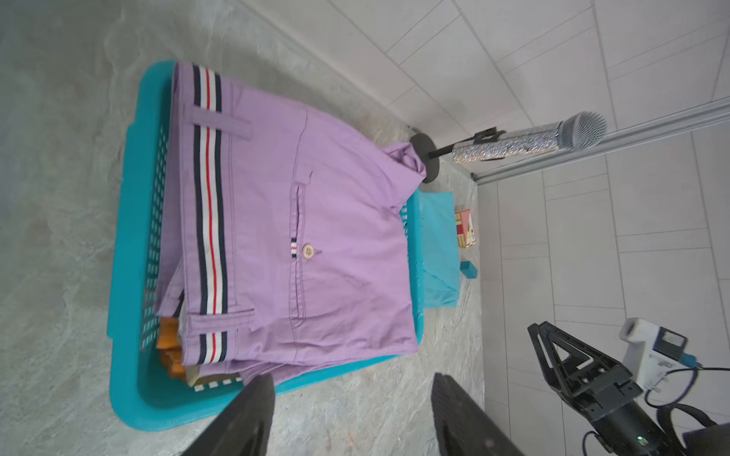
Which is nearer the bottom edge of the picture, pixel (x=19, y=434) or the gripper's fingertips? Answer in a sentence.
Pixel (x=19, y=434) is nearer the bottom of the picture than the gripper's fingertips.

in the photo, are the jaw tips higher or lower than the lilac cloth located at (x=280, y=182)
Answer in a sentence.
The jaw tips are lower in the photo.

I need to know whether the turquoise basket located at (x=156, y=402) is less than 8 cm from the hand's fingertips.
No.

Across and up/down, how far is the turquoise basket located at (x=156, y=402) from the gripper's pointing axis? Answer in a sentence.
To center the turquoise basket located at (x=156, y=402) on the tool axis, the gripper moves 143 mm left and 93 mm down.

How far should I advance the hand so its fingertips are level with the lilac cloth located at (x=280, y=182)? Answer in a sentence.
Only counting the approach direction, the lilac cloth located at (x=280, y=182) is forward of the fingertip plane by 182 mm.

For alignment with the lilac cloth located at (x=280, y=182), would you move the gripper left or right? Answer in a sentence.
In this image, the lilac cloth located at (x=280, y=182) sits on the gripper's left.

